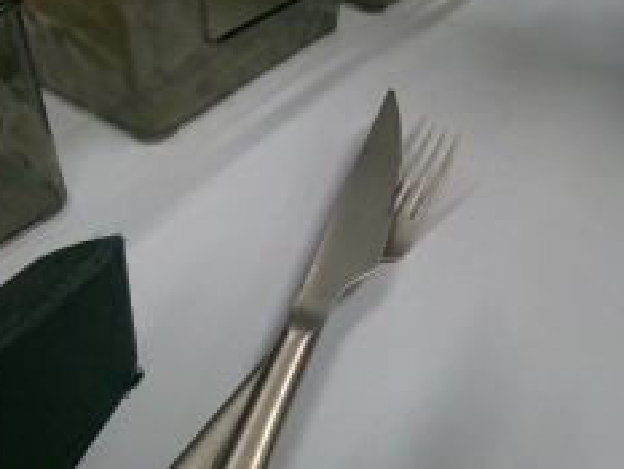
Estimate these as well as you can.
(1) what is distance of pixel (210, 172) to the camera
Tell me briefly.
Solution: Somewhere near 23.9 cm.
(2) How far from the camera would you say pixel (9, 239) is? Tell me briefly.
Solution: I'd say 20.6 cm.
(3) Which is nearer to us in this shot, pixel (512, 263) or pixel (585, 20)? Tell me briefly.
Solution: Looks like pixel (512, 263).
